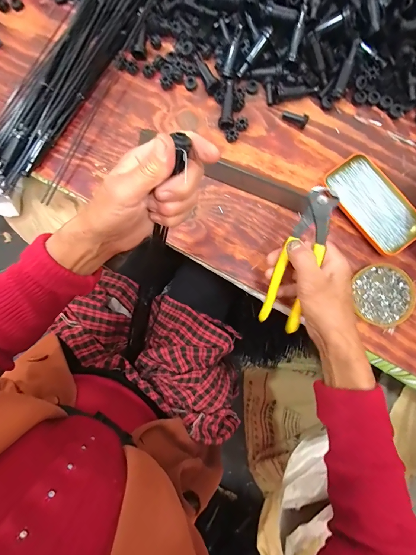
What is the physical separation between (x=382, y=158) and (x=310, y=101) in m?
0.137

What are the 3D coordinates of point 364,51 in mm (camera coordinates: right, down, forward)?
(224, -324, 408)

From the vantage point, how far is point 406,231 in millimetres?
397

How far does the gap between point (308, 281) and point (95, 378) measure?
1.172 ft

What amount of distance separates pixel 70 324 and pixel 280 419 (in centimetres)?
74.5

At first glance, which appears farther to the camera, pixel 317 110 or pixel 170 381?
pixel 170 381

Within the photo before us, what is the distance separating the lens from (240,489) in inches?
41.23

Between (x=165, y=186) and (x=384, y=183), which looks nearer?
(x=165, y=186)

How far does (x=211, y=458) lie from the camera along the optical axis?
0.488 metres

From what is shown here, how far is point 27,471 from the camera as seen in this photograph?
0.204 m

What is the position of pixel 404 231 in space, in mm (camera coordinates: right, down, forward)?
(274, -65, 397)

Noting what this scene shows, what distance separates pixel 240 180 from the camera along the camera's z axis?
41.7 cm

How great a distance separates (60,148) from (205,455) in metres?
0.551

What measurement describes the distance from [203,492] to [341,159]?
1.718ft

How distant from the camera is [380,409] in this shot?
0.276 metres

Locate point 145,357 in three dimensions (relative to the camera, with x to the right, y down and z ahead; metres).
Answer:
(-0.114, 0.145, 0.520)

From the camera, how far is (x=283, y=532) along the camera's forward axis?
0.560m

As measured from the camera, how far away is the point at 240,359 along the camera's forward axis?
1.114 metres

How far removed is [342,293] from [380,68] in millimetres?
363

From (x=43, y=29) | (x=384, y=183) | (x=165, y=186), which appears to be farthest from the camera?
(x=43, y=29)

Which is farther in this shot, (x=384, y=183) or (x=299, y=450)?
(x=299, y=450)

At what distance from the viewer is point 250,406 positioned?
1.054m

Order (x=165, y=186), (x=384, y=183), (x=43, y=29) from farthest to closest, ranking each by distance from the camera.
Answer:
(x=43, y=29) > (x=384, y=183) > (x=165, y=186)
